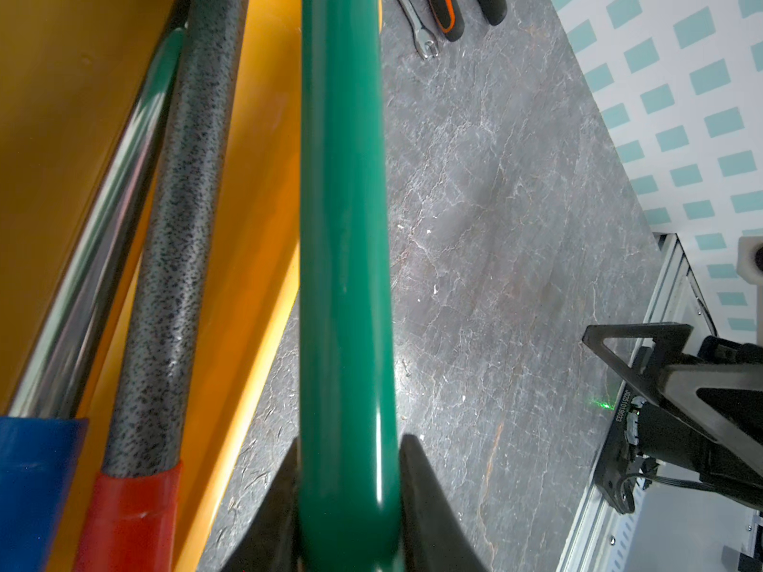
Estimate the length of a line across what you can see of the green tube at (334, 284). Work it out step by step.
Real size ≈ 1.9 cm
Edges: (300, 286), (389, 283)
Size in the image = √((389 − 300)² + (286 − 283)²) = 89 px
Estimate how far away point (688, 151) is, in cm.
45.4
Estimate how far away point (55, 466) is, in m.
0.098
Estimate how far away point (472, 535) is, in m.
0.280
